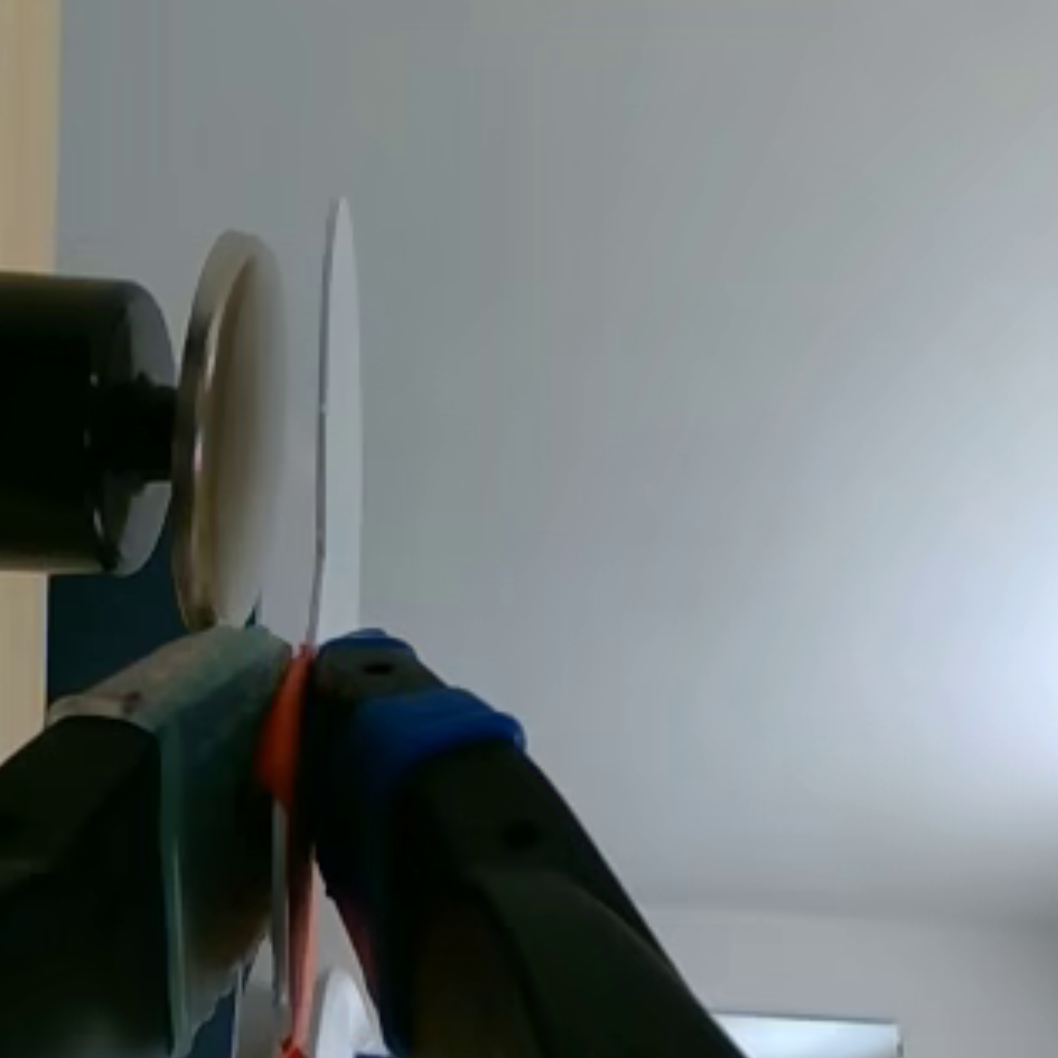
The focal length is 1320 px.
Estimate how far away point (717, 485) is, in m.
1.49
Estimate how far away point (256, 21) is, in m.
1.03
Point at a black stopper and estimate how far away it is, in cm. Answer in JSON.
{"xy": [21, 387], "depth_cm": 14.8}
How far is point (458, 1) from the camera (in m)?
1.00
